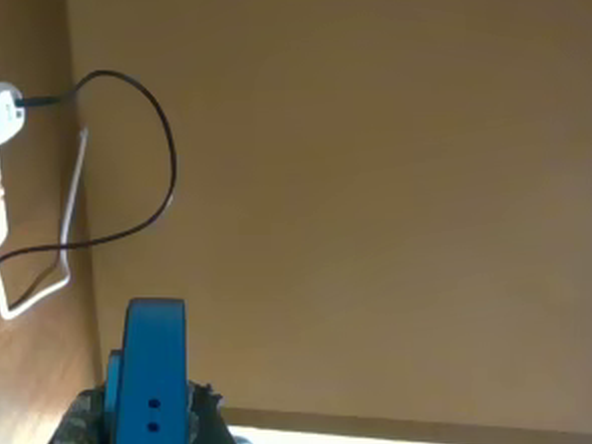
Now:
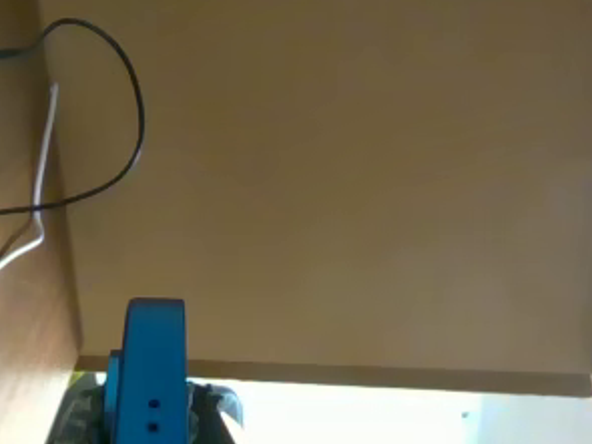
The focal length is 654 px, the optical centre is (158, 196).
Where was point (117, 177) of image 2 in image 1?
[142, 222]
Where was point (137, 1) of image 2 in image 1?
[166, 52]
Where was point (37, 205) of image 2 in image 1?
[64, 245]
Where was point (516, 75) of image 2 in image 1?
[538, 131]
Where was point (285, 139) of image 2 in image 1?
[308, 189]
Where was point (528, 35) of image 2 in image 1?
[549, 92]
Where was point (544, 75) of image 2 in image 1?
[566, 132]
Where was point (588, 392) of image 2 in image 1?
out of view
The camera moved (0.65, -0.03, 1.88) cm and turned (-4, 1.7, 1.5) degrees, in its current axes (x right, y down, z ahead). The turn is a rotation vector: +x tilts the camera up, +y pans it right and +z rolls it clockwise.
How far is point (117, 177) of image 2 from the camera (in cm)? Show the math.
Same point in image 1: (142, 222)
Lens distortion: small
Without the rotation = (142, 222) rotated by (4, -1.7, -1.5) degrees = (123, 177)
Parallax in x = 123 - 117 = 6 px, too small to triangulate
Estimated depth ≈ 93.5 cm
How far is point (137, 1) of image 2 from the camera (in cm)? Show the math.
Same point in image 1: (166, 52)
Lens distortion: small
Without the rotation = (166, 52) rotated by (4, -1.7, -1.5) degrees = (142, 3)
Parallax in x = 142 - 137 = 5 px, too small to triangulate
Estimated depth ≈ 86.1 cm
